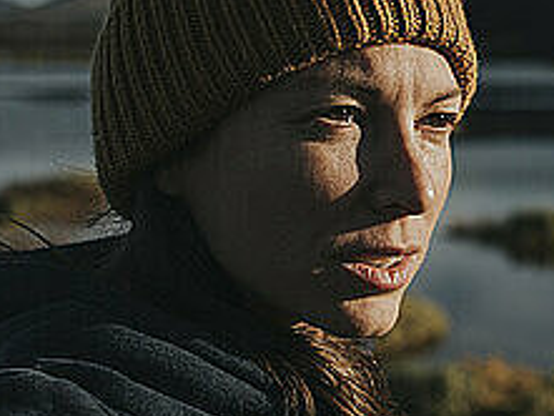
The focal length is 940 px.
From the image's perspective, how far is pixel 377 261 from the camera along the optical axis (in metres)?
1.41

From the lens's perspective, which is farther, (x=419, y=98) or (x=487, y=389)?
(x=487, y=389)

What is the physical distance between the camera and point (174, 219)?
1501 mm

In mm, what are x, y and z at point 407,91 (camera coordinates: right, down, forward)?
(192, -173, 1387)

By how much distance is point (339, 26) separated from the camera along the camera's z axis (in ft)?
4.51

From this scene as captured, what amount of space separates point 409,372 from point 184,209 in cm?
1108

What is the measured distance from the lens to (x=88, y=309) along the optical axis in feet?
4.43

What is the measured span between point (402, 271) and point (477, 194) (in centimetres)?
3177

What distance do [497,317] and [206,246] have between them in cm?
1678

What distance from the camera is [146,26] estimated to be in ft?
5.11

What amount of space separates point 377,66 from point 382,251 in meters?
0.27

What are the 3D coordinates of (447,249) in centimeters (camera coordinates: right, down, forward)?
(439, 108, 2408)

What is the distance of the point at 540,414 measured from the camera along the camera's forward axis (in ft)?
35.7

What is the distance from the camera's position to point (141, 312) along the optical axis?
1.35m

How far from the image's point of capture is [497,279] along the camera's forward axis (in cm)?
2080

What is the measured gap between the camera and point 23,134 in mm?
60678

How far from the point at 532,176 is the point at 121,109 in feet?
121

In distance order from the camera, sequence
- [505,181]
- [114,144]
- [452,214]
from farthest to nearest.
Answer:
[505,181] > [452,214] > [114,144]

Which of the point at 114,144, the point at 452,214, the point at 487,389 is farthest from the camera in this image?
the point at 452,214

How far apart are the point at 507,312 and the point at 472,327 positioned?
136 cm

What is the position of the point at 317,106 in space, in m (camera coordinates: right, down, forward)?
(0.06, -0.14, 1.35)

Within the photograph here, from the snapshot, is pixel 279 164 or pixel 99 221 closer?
pixel 279 164

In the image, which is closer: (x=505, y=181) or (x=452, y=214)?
(x=452, y=214)
